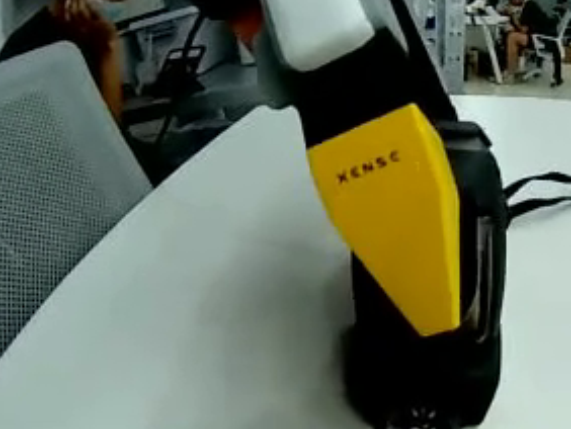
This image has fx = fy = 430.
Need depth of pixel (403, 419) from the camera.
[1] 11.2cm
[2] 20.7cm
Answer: 1
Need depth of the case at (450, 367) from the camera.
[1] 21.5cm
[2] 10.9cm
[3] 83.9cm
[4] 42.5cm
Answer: 2
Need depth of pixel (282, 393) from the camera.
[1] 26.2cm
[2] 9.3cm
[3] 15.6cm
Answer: 3
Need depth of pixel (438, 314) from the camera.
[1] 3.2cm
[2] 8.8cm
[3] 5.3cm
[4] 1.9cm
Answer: 2
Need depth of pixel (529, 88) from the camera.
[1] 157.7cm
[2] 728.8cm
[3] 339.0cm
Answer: 3
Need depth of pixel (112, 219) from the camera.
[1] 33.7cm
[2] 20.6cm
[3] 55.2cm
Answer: 1
